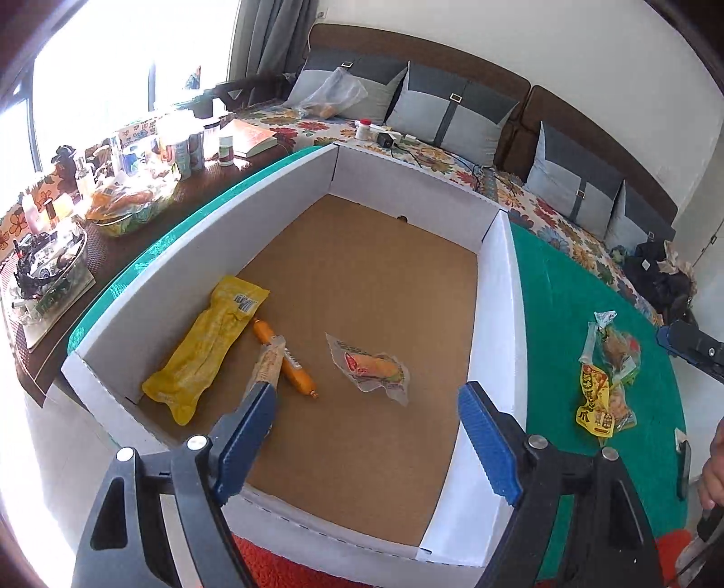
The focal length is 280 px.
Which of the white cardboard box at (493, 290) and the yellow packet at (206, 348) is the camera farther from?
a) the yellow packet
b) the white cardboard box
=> b
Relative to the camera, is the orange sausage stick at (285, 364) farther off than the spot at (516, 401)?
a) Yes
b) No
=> a
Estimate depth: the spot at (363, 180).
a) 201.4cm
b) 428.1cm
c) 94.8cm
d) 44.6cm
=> d
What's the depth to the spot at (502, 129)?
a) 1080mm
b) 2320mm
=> a
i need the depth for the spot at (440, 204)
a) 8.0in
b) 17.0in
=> b
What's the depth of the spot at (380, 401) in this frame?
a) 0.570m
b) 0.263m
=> b
